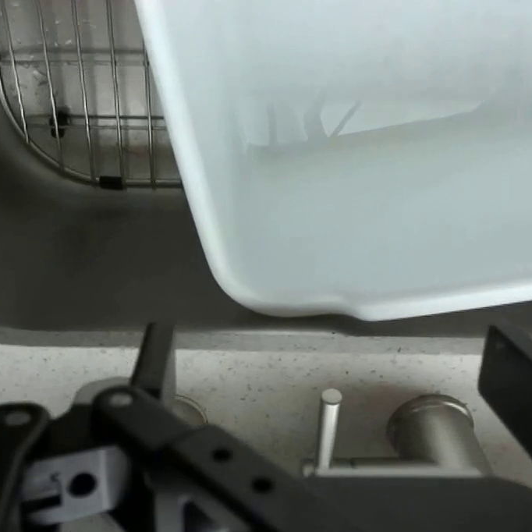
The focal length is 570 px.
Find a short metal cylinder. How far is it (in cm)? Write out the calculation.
Pixel: (430, 423)
Endpoints: (389, 420), (476, 437)
Apparent size = √((476 − 389)² + (437 − 420)²) = 89 px
Physical size ≈ 5.1 cm
Distance from the camera = focal length × physical size ÷ apparent size = 570 × 5.1 ÷ 89 = 32.7 cm
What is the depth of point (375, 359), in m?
0.347
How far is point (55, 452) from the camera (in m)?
0.109
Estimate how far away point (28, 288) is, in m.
0.405
